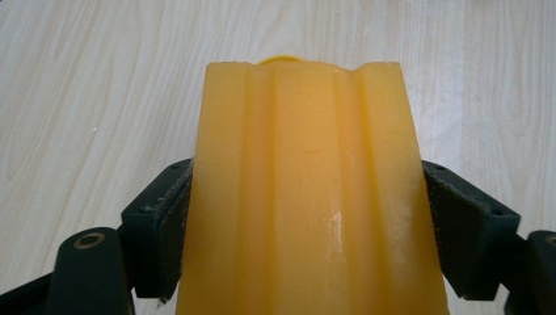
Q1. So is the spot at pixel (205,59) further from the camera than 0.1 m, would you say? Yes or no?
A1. Yes.

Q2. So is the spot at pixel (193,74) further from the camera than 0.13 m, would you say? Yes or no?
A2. Yes.

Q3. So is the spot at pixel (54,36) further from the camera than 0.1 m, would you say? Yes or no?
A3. Yes.

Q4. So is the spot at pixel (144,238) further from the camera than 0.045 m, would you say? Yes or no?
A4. Yes.

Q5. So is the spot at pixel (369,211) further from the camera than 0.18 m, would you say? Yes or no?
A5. No.

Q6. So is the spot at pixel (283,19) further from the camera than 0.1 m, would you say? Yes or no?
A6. Yes.

